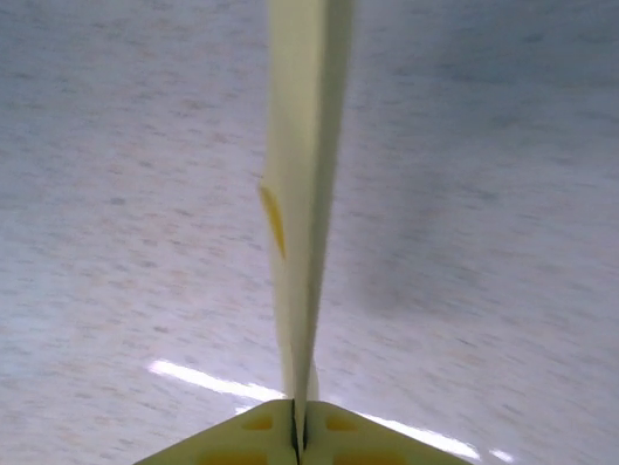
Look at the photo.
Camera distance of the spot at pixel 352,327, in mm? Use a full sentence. The spot at pixel 352,327 is at a depth of 225 millimeters.
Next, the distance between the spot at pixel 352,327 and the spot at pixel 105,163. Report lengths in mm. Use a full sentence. The actual distance between the spot at pixel 352,327 and the spot at pixel 105,163 is close to 159 millimeters.
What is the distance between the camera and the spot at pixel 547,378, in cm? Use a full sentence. From where the picture was taken, the spot at pixel 547,378 is about 20.7 centimeters away.
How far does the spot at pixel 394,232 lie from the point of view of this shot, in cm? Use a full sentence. Relative to the camera, the spot at pixel 394,232 sits at a depth of 21.7 centimeters.
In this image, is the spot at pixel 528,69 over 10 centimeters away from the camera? Yes.
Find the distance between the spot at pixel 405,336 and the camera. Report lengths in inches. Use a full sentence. The camera is separated from the spot at pixel 405,336 by 8.6 inches.
